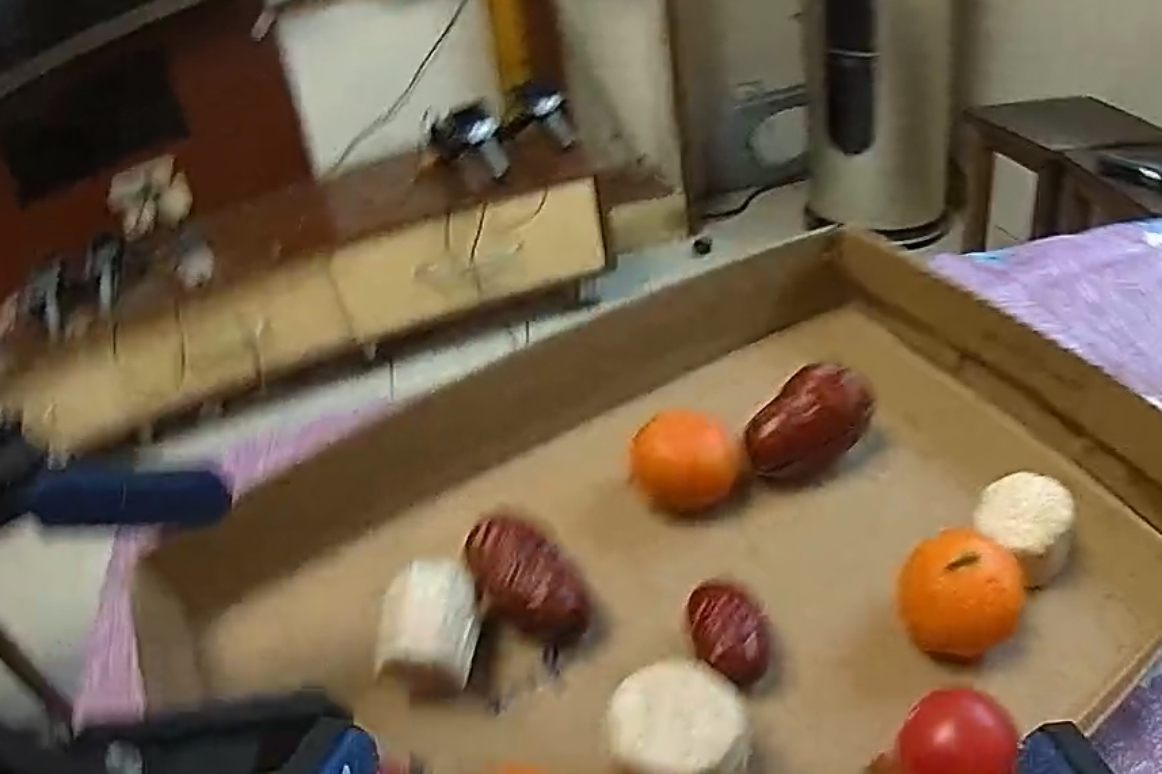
is the orange at column 959, row 587 too wide for a gripper opening of 2.2 centimetres? -> Yes.
The tall air conditioner is the goal: which vertical direction on screen gets the orange at column 959, row 587 there? -> Up.
Look at the red fruit at column 959, row 739. Is the tall air conditioner closer to the camera than that, or farther? -> Farther.
Is the tall air conditioner farther from or closer to the camera than the orange at column 959, row 587? State which. -> Farther.
To place the red fruit at column 959, row 739 at the orange at column 959, row 587, would a person move it down or up in the picture? -> Up.
Say right or left: which way should the red fruit at column 959, row 739 move to be centred horizontally in this photo? -> Left.
